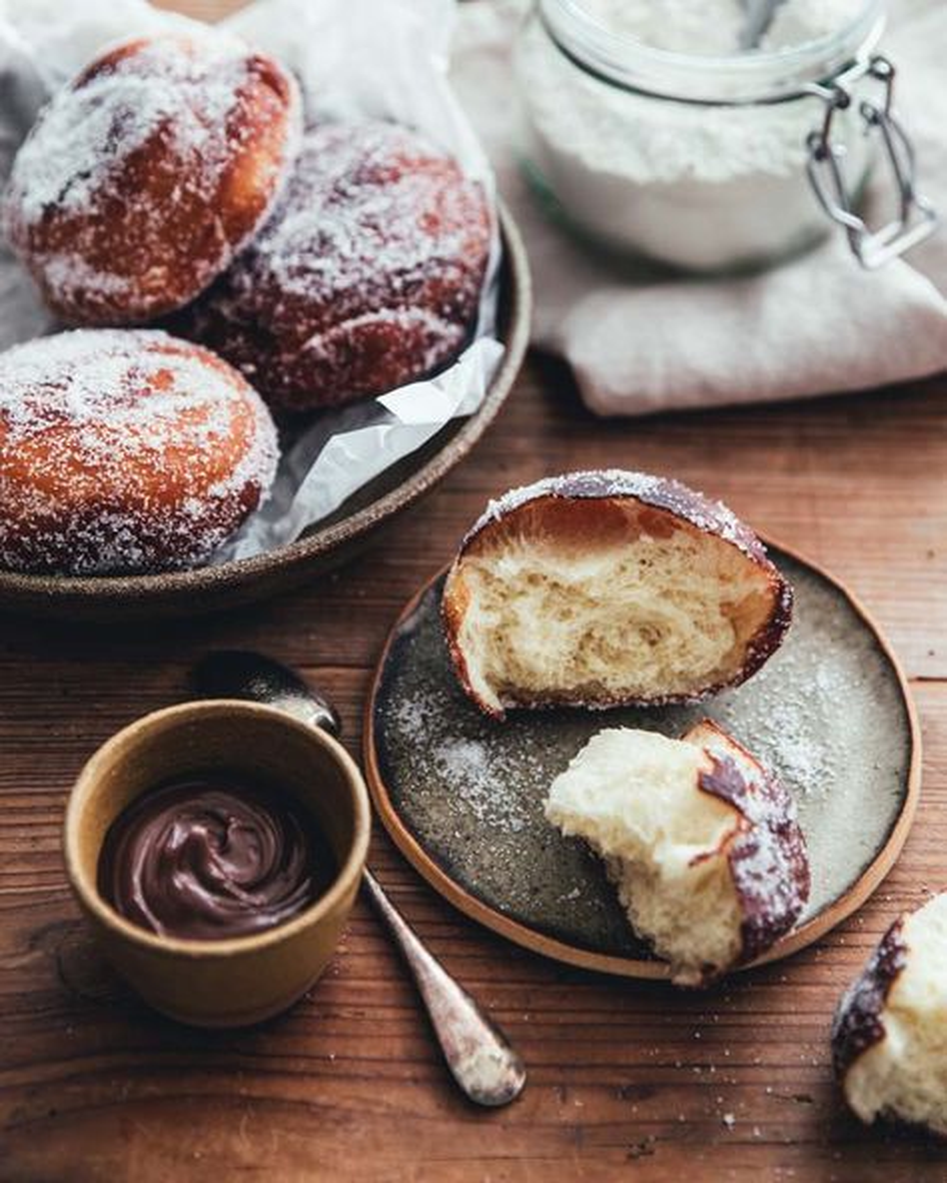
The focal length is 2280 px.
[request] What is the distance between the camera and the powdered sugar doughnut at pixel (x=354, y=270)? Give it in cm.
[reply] Looks like 68.5 cm.
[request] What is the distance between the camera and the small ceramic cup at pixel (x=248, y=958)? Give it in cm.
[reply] Looks like 53.9 cm.
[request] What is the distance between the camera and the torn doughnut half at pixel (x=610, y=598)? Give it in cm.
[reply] Looks like 63.7 cm.
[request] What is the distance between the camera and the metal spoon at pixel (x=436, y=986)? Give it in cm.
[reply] Looks like 59.0 cm.
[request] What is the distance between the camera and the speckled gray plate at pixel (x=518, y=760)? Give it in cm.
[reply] Looks like 63.5 cm.
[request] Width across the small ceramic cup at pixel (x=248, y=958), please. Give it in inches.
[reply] Looks like 3.1 in.
